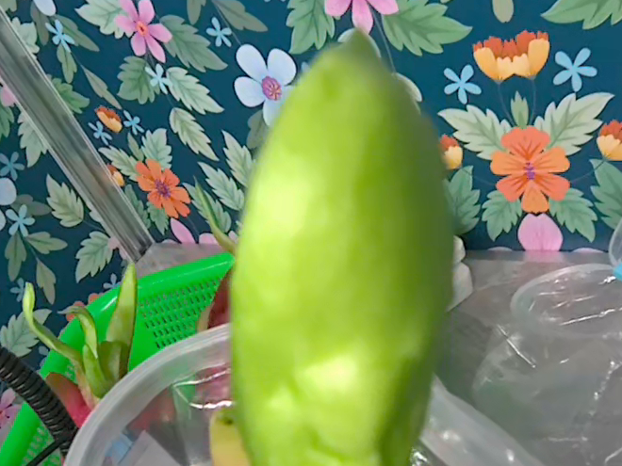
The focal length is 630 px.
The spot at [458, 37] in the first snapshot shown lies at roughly 54.9cm from the camera.
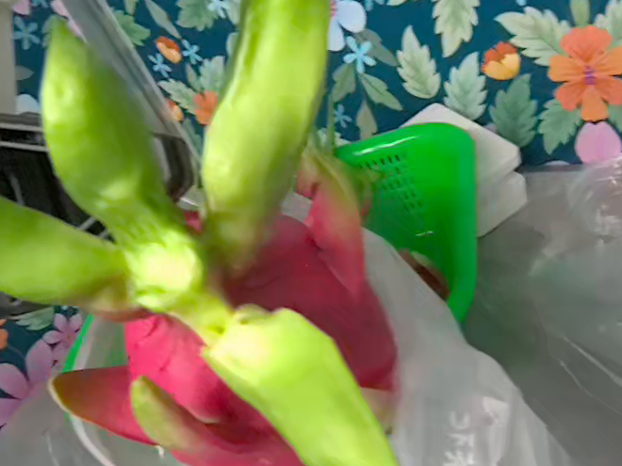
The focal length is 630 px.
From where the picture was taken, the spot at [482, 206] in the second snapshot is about 58.5cm away.
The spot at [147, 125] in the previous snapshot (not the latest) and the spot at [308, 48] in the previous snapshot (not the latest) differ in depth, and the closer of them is the spot at [308, 48] in the previous snapshot (not the latest).
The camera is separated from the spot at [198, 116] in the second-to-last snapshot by 74.5cm.
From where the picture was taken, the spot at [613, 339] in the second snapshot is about 45.2cm away.
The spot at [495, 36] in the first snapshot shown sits 53.5cm from the camera.
